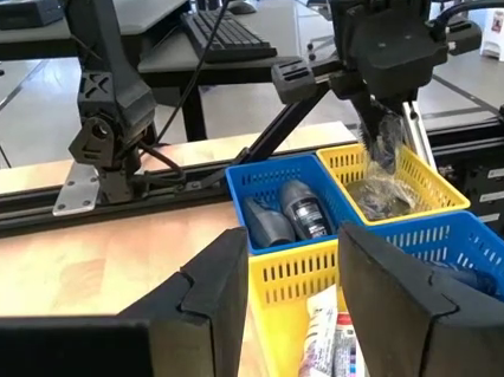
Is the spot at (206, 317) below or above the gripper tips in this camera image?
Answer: Below.
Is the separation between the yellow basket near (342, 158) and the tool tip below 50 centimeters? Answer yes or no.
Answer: Yes.
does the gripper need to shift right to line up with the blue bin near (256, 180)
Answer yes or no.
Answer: No.
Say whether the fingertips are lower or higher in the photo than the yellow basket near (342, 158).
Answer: Lower.
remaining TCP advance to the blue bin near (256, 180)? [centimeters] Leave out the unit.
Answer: 33.8
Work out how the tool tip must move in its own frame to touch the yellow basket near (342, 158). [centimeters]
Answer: right: 10.0, down: 10.0, forward: 36.8
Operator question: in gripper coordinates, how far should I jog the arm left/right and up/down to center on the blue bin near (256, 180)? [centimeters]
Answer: left: 1.0, down: 11.8
